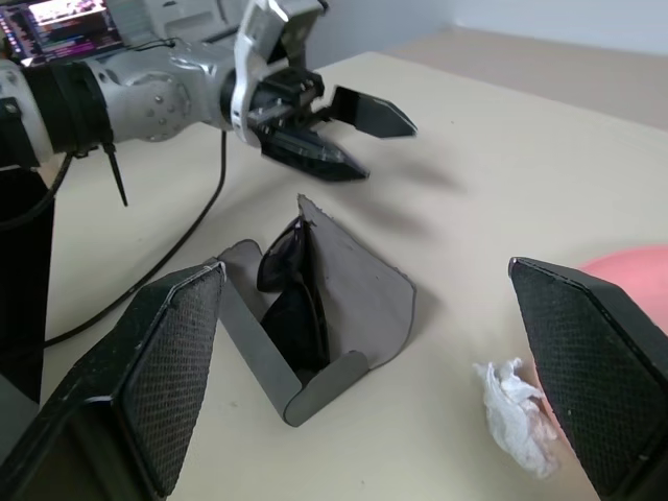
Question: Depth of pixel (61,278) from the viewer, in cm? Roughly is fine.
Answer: 41 cm

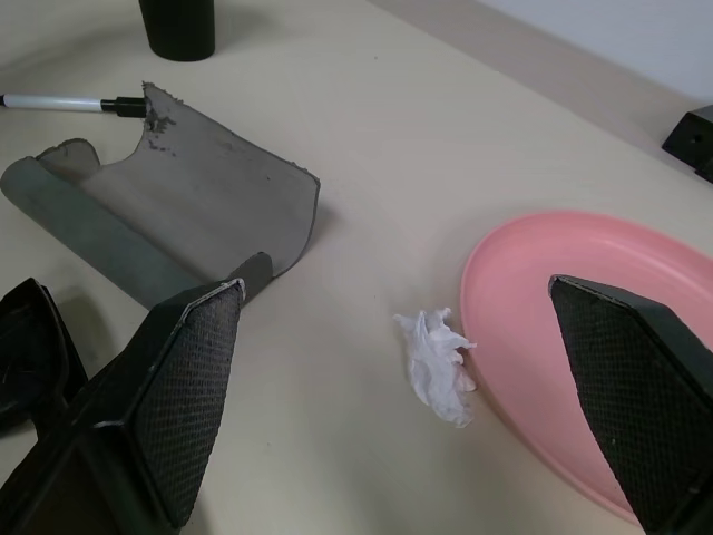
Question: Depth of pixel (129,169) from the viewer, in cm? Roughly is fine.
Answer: 28 cm

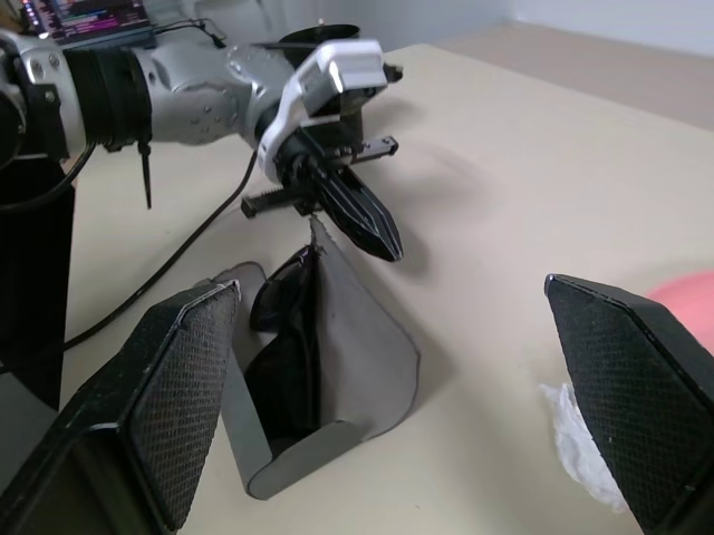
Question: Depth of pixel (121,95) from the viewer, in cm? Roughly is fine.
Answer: 28 cm

